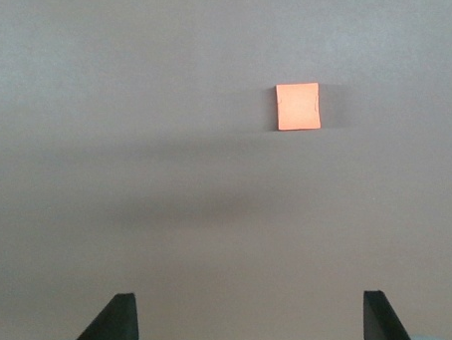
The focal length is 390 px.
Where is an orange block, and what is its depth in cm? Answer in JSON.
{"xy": [299, 113], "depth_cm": 54.8}
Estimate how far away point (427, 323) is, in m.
0.653
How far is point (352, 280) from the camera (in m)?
0.643
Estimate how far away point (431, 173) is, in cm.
60.7
